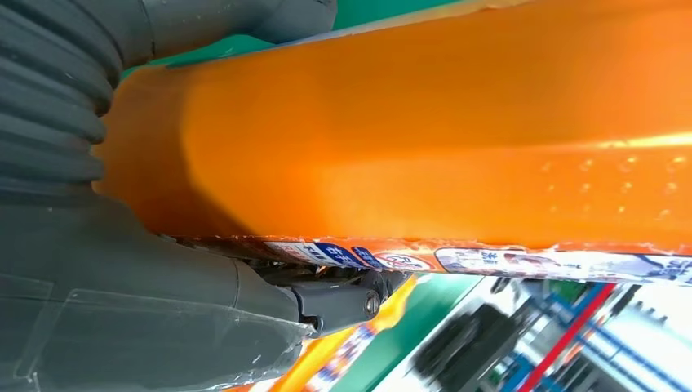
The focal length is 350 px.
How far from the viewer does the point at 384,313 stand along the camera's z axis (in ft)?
1.446

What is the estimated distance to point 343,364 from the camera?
434mm

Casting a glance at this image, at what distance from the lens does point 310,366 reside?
1.366 feet
